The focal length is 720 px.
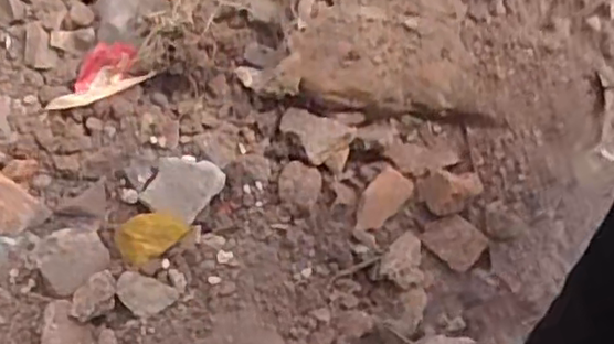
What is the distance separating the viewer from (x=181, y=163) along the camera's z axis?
0.74 m

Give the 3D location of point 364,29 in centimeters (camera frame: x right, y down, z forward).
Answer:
(5.7, -15.0, 78.4)

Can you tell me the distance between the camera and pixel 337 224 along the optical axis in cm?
77.6

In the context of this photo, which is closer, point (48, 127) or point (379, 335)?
point (48, 127)

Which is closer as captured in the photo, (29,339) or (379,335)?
(29,339)

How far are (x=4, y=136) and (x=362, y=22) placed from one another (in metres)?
0.40

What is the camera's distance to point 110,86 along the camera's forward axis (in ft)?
2.51

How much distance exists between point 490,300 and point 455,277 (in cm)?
4.7

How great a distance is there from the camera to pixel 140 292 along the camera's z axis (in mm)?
697

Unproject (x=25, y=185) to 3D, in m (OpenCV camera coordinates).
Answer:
(-0.286, 0.014, 0.702)

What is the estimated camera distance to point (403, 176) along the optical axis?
32.16 inches

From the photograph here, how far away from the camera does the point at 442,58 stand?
807mm

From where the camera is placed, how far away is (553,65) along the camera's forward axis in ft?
2.82

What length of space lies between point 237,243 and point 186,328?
0.332 ft

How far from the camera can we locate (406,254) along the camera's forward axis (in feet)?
2.62

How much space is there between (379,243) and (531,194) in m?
0.18

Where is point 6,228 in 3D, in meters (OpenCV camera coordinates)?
(-0.300, 0.057, 0.685)

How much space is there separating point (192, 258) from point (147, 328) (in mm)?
82

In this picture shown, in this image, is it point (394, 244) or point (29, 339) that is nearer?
point (29, 339)

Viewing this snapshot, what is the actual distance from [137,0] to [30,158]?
0.20 meters

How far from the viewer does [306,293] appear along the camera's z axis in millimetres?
771
